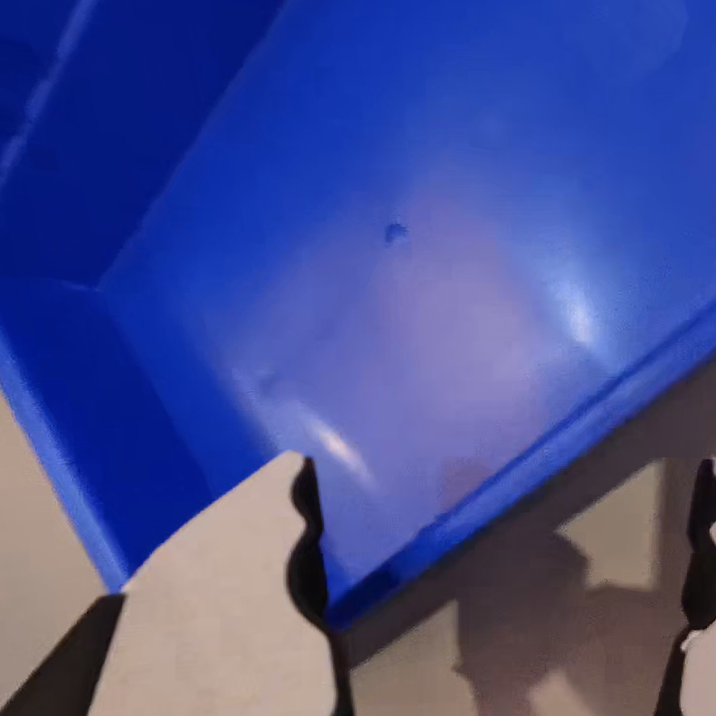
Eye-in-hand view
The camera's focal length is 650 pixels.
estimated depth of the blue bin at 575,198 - 0.195m
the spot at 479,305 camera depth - 0.213m
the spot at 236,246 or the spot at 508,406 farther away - the spot at 236,246
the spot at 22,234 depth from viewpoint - 0.299m
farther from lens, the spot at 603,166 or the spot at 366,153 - the spot at 366,153
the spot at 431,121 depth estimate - 0.228m
